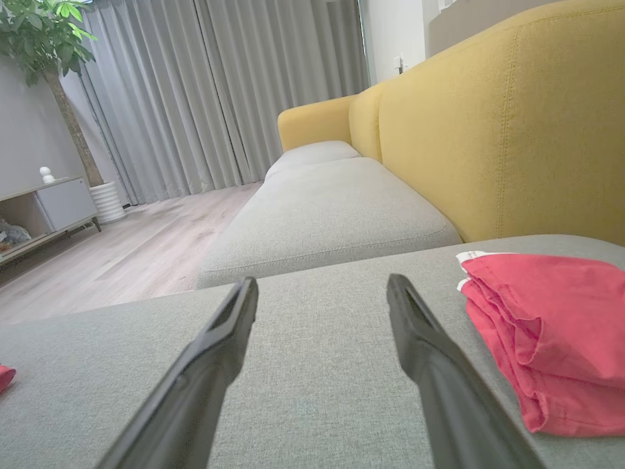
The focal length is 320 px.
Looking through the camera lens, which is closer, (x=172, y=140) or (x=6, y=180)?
(x=6, y=180)

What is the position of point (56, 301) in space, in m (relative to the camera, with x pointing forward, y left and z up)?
(1.534, 1.247, -0.325)

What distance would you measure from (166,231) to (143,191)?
1.757 meters

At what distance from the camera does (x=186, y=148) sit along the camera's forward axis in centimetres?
367.9

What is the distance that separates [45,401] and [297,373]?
0.238 m

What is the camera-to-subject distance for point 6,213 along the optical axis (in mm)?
2307

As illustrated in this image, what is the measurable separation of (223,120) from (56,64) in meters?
1.476

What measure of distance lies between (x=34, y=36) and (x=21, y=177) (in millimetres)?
1128

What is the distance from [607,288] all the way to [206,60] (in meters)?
3.876

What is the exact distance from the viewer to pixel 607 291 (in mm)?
242

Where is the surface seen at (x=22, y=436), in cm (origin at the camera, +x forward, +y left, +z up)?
(24.4, 24.0, -16.6)

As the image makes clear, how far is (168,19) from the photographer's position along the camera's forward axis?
129.80 inches

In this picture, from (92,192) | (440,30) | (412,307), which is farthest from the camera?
(92,192)

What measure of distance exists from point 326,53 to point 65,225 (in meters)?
2.836

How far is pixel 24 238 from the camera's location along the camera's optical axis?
2.266 metres

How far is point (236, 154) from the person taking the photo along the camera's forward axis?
3.690m

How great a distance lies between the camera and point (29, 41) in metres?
2.579

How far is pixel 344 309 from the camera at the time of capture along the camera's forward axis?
330 millimetres

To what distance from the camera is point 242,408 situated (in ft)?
0.757

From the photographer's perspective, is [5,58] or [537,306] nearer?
[537,306]

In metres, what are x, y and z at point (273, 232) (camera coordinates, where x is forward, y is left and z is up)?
(0.700, 0.084, 0.004)

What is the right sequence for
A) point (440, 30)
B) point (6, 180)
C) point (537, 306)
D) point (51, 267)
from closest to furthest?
1. point (537, 306)
2. point (440, 30)
3. point (51, 267)
4. point (6, 180)

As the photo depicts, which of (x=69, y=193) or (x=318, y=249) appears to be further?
(x=69, y=193)
